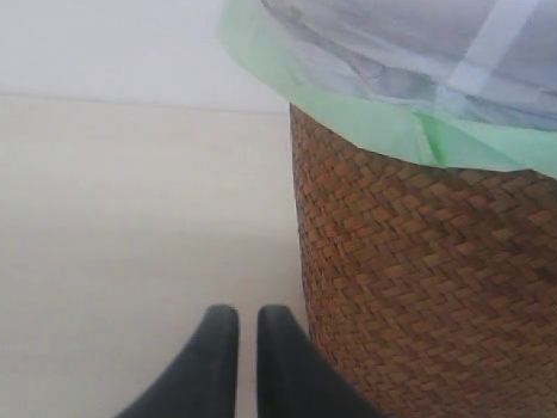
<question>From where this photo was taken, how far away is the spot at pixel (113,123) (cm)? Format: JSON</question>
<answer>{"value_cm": 62.3}</answer>
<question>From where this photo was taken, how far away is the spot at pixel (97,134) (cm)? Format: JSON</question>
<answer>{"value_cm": 60.0}</answer>
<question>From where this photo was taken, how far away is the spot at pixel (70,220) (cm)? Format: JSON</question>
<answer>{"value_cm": 47.2}</answer>
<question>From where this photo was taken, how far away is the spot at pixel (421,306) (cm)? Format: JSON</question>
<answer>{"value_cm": 26.6}</answer>
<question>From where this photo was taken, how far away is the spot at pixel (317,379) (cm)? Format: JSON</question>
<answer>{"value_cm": 8.6}</answer>
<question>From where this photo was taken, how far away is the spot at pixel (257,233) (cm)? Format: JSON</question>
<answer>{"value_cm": 47.4}</answer>
